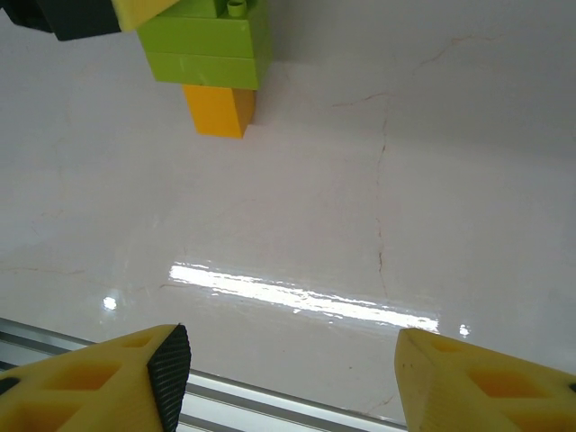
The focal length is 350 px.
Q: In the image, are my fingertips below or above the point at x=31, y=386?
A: above
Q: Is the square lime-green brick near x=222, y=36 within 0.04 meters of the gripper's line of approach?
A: no
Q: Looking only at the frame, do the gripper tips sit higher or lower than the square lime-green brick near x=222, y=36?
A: lower
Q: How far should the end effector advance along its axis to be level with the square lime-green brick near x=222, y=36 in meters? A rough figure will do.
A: around 0.13 meters
